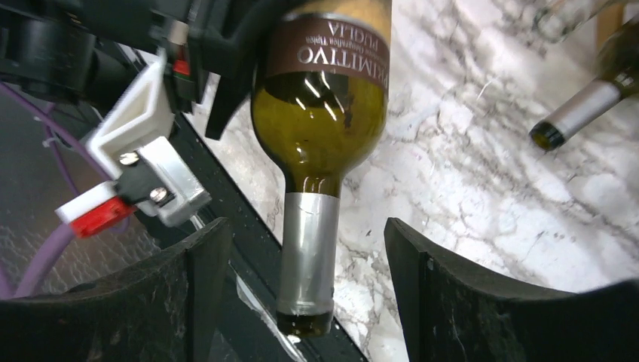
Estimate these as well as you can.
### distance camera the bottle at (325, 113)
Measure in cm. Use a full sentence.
The bottle at (325, 113) lies at roughly 15.0 centimeters from the camera.

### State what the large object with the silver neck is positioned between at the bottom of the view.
The wine bottle's neck is between the two black gripper fingers.

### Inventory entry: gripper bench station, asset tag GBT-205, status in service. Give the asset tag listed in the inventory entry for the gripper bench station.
The asset tag is GBT-205.

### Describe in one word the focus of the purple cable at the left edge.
Blurry

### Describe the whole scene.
A robot gripper with black fingers is seen close to an upside-down green glass wine bottle with a dark label and a silver neck wrap. Behind it is a white marble-patterned surface with another bottle neck at the upper right. Purple cables and metal and black hardware are visible on the left.

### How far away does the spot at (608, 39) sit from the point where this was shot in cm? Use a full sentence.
The estimated depth of the spot at (608, 39) from the camera is 29.9 centimeters.

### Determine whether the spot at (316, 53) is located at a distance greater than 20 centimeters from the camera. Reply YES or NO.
NO

